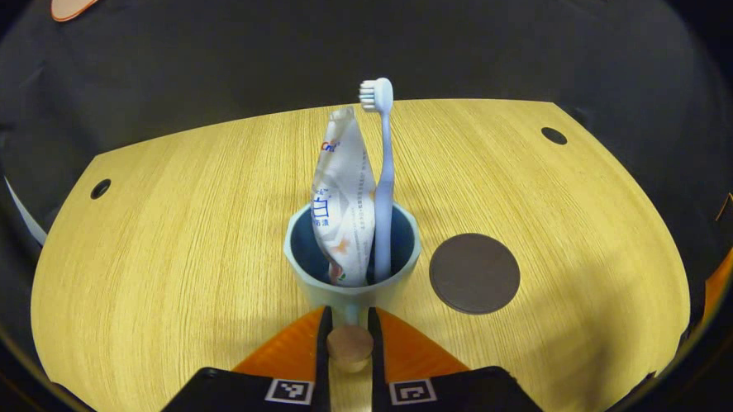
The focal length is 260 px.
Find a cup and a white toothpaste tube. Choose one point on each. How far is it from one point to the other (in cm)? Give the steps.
Cup: pixel (347, 300), depth ≈ 13.2 cm
White toothpaste tube: pixel (344, 180), depth ≈ 13.6 cm
Gap across the image ≈ 7.3 cm
Depth gap = 13.6 - 13.2 = 0.4 cm
Straight-line distance = √(gap across the image² + depth gap²) = √(7.3² + 0.4²) = 7.3 cm
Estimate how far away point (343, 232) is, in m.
0.137
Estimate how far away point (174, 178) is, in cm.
33.5
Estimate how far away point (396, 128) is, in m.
0.387
